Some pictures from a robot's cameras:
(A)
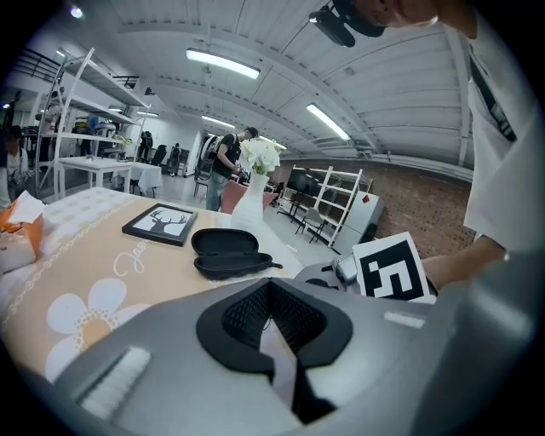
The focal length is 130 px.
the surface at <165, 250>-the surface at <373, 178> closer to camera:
the surface at <165, 250>
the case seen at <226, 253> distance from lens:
0.3 m
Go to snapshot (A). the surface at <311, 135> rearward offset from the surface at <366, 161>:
0.8 m
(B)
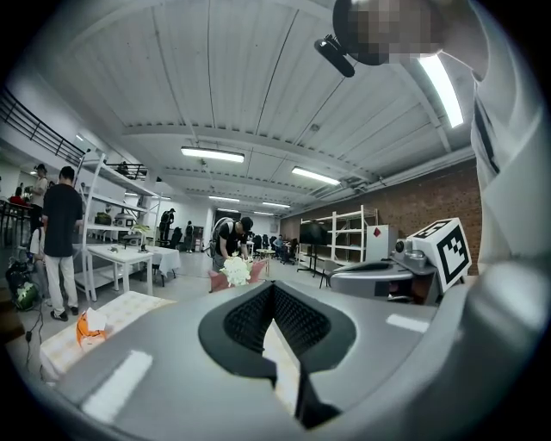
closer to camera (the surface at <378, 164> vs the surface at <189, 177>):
the surface at <378, 164>
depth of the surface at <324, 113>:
1.6 m
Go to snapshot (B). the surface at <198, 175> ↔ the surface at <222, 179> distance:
0.8 m
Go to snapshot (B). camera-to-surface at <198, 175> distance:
3.6 m
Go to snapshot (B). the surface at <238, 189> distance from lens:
4.9 m
